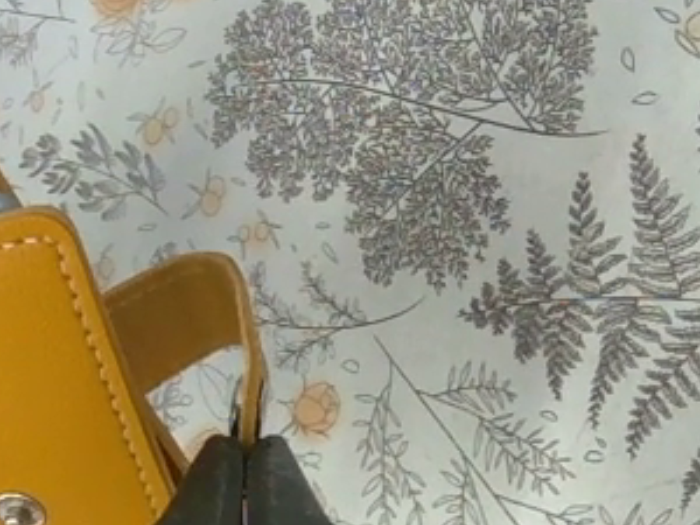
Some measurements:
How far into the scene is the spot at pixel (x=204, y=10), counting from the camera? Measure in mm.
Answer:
Approximately 392 mm
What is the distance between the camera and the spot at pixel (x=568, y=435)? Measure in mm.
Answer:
Approximately 279 mm
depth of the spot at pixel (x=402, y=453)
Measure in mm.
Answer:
Approximately 312 mm
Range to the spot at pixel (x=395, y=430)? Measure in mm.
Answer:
Approximately 315 mm
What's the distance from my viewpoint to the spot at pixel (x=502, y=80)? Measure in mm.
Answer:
Approximately 305 mm
